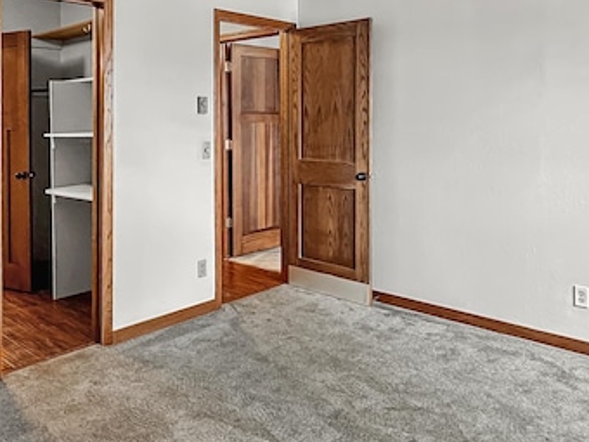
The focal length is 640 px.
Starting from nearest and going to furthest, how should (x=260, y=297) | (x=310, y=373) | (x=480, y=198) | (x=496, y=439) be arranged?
(x=496, y=439) → (x=310, y=373) → (x=480, y=198) → (x=260, y=297)

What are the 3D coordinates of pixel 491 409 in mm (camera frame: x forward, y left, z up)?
(2965, -889, -859)

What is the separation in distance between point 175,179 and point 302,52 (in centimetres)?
155

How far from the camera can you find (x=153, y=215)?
3995 mm

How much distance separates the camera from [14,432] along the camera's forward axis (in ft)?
8.67

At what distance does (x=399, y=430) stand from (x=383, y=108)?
250 cm

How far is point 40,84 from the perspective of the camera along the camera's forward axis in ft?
16.9

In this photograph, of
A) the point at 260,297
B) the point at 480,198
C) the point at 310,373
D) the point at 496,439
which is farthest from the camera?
the point at 260,297

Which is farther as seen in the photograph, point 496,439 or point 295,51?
point 295,51

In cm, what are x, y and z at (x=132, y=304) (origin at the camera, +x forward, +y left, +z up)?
(390, 101, -51)

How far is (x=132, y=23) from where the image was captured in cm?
376

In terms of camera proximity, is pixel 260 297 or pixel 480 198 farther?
pixel 260 297

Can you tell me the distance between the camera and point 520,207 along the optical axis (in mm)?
3945

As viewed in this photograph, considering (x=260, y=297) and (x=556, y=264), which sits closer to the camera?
(x=556, y=264)

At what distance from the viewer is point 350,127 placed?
4644mm

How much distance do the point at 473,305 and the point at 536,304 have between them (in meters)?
0.41

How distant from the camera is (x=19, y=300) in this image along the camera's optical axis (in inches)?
184

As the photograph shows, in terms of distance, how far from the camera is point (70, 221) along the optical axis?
4.71 m

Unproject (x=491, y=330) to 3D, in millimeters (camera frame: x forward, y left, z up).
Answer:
(4117, -1236, -690)

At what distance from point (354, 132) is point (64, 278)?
241 cm

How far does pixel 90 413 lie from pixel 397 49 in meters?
3.09

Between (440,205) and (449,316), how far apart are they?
2.44 feet

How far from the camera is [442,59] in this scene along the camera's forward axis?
4.23 m
